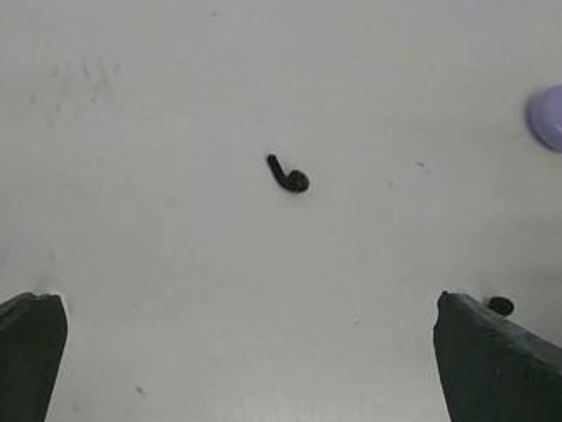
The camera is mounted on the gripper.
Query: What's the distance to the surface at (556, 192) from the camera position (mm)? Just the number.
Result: 466
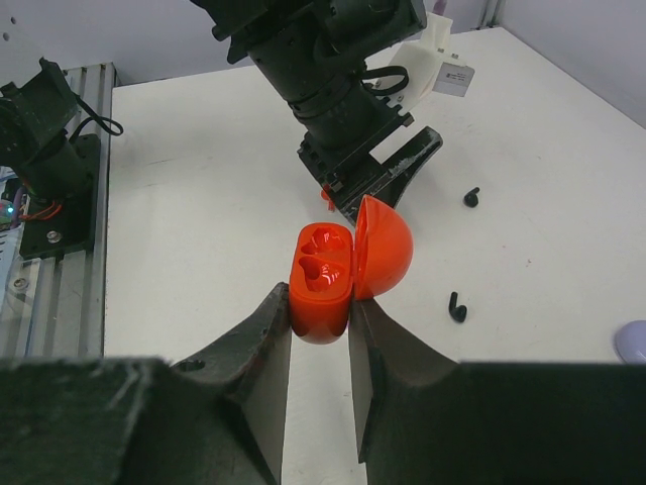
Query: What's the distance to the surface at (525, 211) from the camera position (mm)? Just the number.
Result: 437
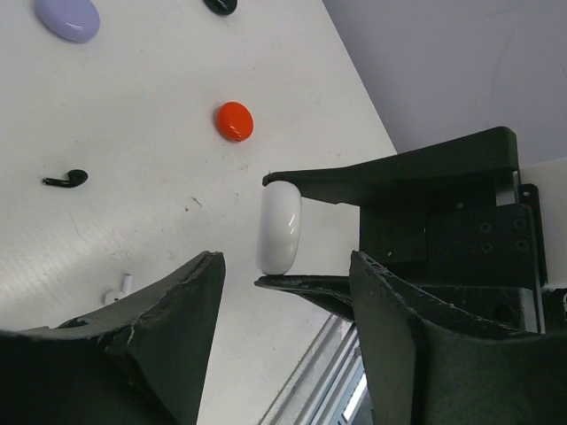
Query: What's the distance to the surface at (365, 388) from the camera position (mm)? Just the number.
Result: 509
